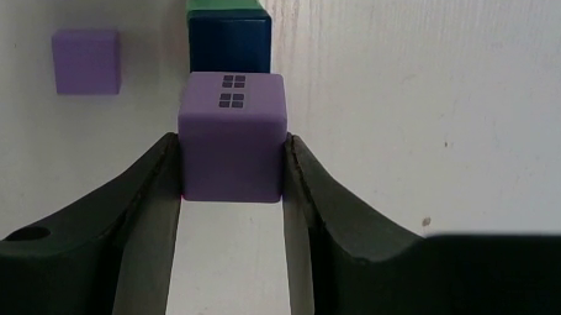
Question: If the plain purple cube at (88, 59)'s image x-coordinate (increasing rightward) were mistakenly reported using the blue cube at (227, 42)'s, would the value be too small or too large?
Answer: too large

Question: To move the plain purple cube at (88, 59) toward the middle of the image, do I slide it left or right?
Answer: right

